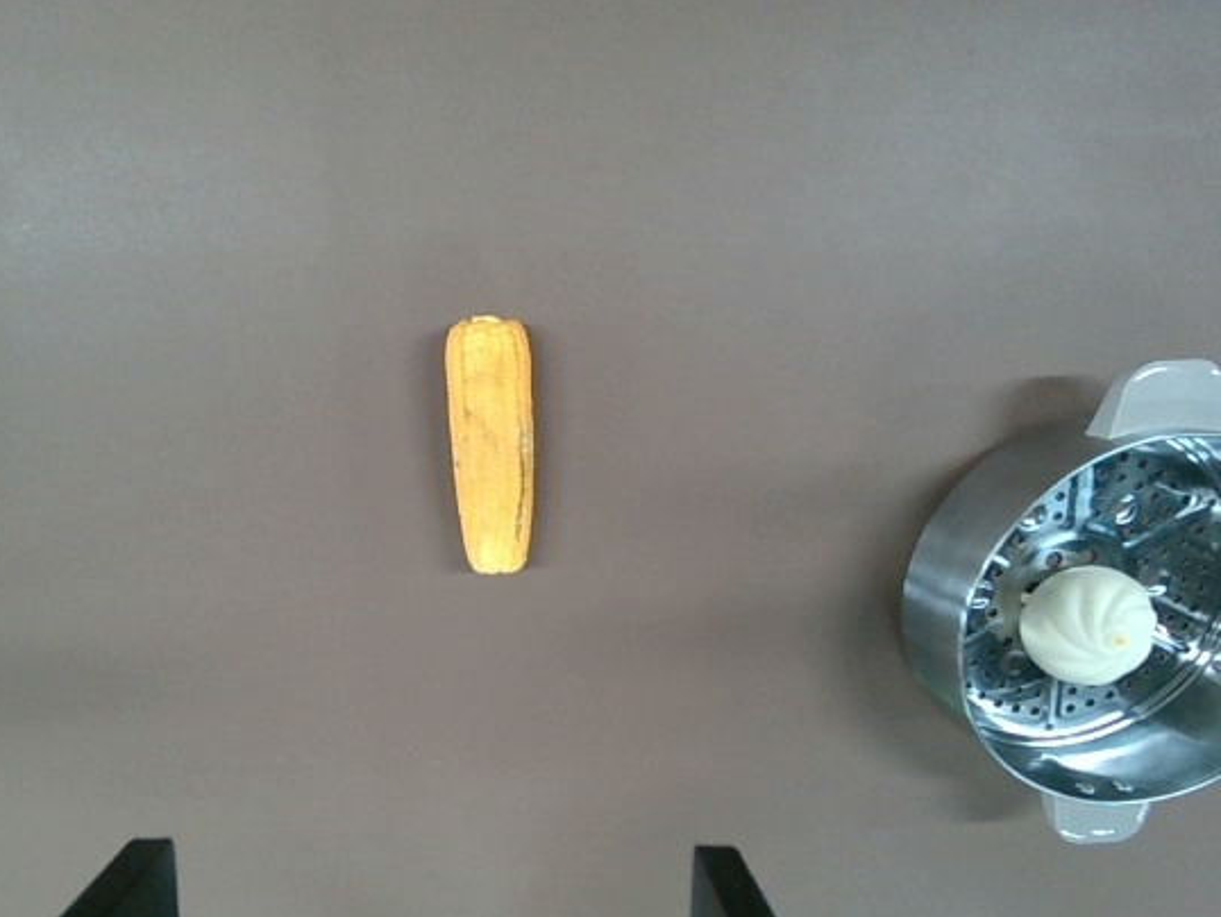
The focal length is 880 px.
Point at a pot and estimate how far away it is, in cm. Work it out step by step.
Pixel: (1117, 495)
Opposite edges: (1062, 427), (1062, 836)
Apparent size = 836 - 427 = 409 px
True size: about 27.0 cm
Distance from the camera = focal length * true size / apparent size = 880 * 27.0 / 409 = 58.1 cm
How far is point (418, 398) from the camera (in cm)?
55.1
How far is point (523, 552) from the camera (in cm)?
54.6
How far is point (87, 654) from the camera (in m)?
0.592
